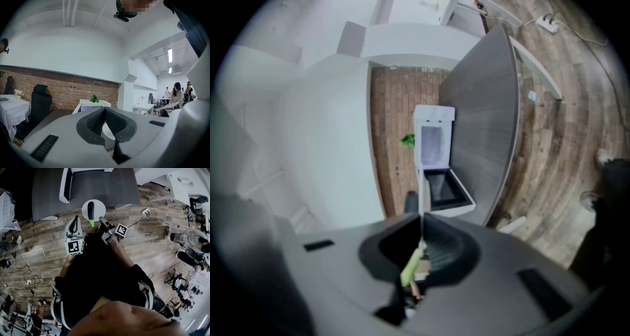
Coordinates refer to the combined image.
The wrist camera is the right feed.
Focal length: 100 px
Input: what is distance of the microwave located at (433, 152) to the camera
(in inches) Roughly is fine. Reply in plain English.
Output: The microwave located at (433, 152) has a depth from the camera of 36 inches.
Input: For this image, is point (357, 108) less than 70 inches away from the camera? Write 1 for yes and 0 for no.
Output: 1
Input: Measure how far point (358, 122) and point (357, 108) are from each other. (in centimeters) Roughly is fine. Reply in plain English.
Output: The distance from point (358, 122) to point (357, 108) is 13 centimeters.
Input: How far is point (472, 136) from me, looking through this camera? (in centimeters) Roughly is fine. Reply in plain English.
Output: Seen from the camera, point (472, 136) lies at a depth of 42 centimeters.
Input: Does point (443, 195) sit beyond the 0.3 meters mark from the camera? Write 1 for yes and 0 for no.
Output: 1
